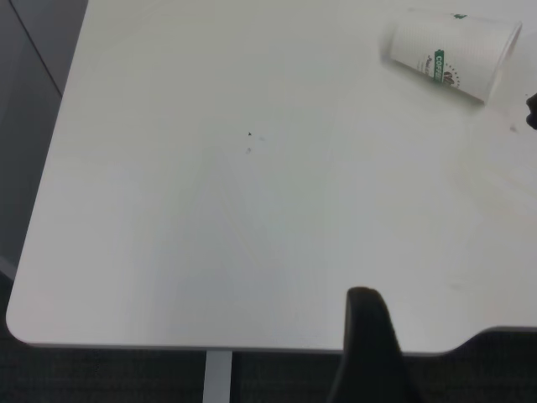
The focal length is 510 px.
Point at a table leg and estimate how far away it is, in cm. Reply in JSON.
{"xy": [218, 374], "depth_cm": 117.7}
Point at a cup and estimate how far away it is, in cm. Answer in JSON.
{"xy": [451, 54], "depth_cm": 55.4}
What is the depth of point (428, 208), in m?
0.530
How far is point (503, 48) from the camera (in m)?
0.517
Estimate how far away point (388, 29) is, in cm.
63.8
